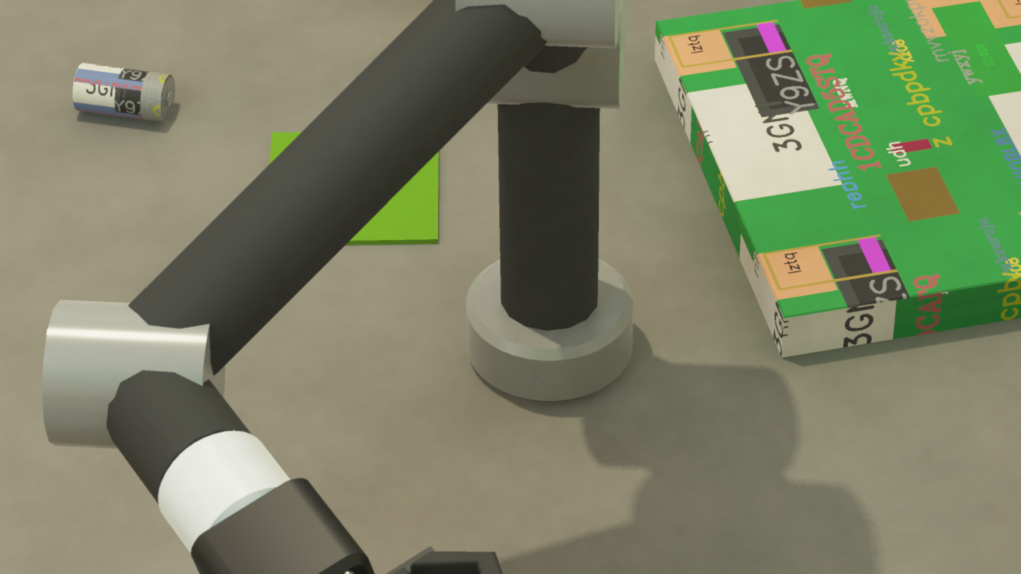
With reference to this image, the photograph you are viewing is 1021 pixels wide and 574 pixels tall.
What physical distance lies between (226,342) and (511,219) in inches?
8.23

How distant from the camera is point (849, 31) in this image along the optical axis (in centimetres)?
178.0

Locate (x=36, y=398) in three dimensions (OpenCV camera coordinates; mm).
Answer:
(-234, 55, 1612)

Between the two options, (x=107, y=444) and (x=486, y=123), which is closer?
(x=107, y=444)

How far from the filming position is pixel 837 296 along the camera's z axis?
1.620 meters

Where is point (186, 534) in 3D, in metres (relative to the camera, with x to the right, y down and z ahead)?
(-0.132, 0.101, 1.336)

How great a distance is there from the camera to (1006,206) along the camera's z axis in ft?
5.478

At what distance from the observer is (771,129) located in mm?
1718

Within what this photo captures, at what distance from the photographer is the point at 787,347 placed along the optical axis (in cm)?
162.3

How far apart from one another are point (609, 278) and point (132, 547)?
0.896 ft

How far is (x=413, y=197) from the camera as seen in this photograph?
1718 millimetres

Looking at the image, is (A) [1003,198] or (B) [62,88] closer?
(A) [1003,198]

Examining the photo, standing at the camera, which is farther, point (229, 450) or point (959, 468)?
point (959, 468)

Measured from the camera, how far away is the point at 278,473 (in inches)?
52.77

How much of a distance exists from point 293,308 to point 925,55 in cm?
37.5

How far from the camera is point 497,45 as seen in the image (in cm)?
139.6

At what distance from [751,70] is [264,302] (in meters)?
0.446

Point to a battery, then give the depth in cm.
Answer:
[124, 92], 175.8 cm
